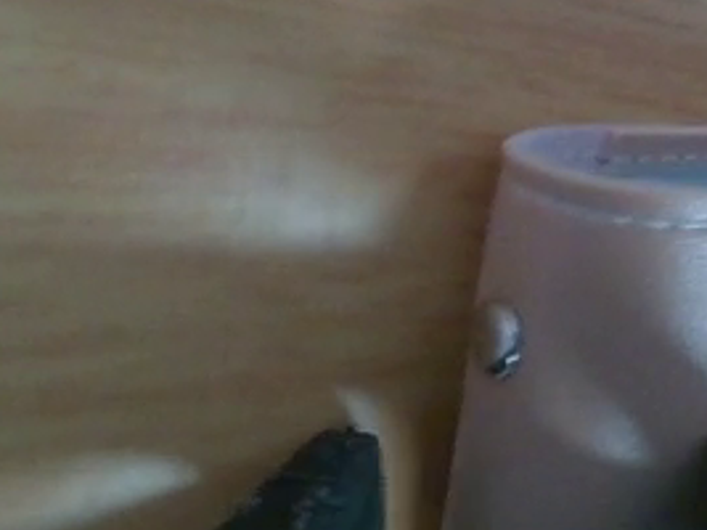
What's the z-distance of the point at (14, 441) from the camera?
3.4 inches
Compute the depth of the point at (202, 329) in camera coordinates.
3.5 inches
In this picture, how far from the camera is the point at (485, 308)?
3.6 inches
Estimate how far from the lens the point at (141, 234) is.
3.3 inches
